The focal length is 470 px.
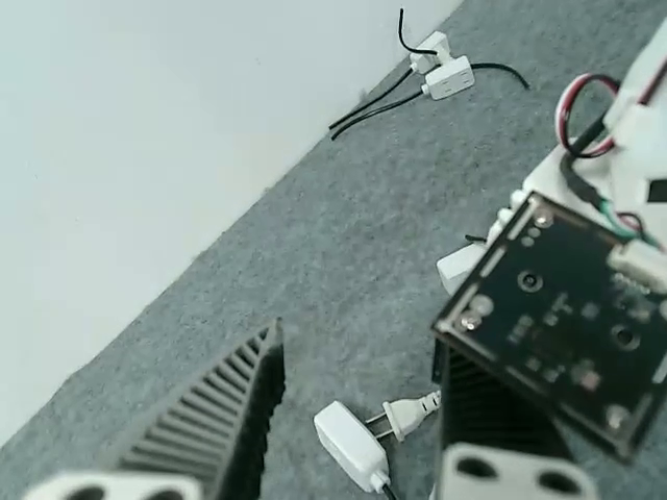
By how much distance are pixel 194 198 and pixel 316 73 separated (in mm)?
220

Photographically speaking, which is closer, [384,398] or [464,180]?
[384,398]

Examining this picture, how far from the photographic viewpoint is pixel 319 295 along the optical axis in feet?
1.365

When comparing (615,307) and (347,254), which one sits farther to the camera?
(347,254)

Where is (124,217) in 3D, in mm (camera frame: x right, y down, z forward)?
(-219, -36, 500)

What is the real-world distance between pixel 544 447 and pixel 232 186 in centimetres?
52.1

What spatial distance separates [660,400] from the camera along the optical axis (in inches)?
3.27

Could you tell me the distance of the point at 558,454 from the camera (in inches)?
3.03

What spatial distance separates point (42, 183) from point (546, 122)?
1.556 ft

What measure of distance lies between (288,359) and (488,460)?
1.036 feet

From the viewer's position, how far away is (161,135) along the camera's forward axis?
497 millimetres

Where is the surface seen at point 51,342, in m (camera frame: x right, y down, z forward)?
(-0.290, 0.094, 0.489)

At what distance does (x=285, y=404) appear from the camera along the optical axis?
35.3cm

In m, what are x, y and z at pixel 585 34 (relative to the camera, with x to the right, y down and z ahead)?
(0.272, -0.232, 0.504)

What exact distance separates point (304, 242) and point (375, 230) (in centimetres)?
8.0

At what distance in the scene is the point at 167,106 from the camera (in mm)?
492

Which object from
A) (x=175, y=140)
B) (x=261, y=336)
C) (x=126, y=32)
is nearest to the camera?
(x=261, y=336)

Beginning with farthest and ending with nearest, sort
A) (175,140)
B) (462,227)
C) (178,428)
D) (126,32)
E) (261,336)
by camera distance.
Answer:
(175,140) > (126,32) > (462,227) > (261,336) > (178,428)

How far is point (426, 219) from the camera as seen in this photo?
420mm

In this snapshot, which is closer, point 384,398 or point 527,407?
point 527,407

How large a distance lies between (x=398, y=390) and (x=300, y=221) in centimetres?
24.5

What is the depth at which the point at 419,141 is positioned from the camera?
1.678 ft

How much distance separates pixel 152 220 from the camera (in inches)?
20.39
